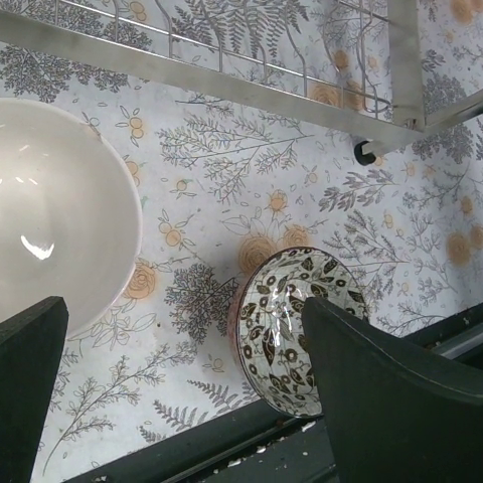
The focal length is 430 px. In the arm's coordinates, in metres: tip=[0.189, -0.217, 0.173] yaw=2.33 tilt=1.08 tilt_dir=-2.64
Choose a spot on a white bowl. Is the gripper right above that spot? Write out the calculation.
White bowl: pixel (5, 208)
Where the gripper would land: (85, 305)
Gap right in the picture ≈ -0.056 m
Gap up in the picture ≈ 0.054 m
Picture right, in the arm's axes = (cos(yaw), sin(yaw)) = (cos(2.33), sin(2.33)) = (-0.688, 0.725)
Picture up, in the arm's axes = (-sin(yaw), cos(yaw)) = (-0.725, -0.688)
Move = gap right × picture right + gap up × picture up = -0.056 × (-0.688, 0.725) + 0.054 × (-0.725, -0.688) = (-0.001, -0.078) m
New position = tip + move = (0.189, -0.217) + (-0.001, -0.078) = (0.188, -0.295) m
Length of the move = √((-0.001)² + (-0.078)²) = 0.078 m
Lined up (within 0.02 m)? 0.078 ≥ 0.02, so no
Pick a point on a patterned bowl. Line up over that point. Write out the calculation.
Patterned bowl: pixel (302, 272)
Where the gripper would land: (85, 305)
Gap right in the picture ≈ 0.159 m
Gap up in the picture ≈ 0.027 m
Picture right, in the arm's axes = (cos(yaw), sin(yaw)) = (cos(2.33), sin(2.33)) = (-0.688, 0.725)
Picture up, in the arm's axes = (-sin(yaw), cos(yaw)) = (-0.725, -0.688)
Move = gap right × picture right + gap up × picture up = 0.159 × (-0.688, 0.725) + 0.027 × (-0.725, -0.688) = (-0.129, 0.097) m
New position = tip + move = (0.189, -0.217) + (-0.129, 0.097) = (0.060, -0.120) m
Length of the move = √((-0.129)² + 0.097²) = 0.161 m
Lined up to begin with (within 0.02 m)? 0.161 ≥ 0.02, so no
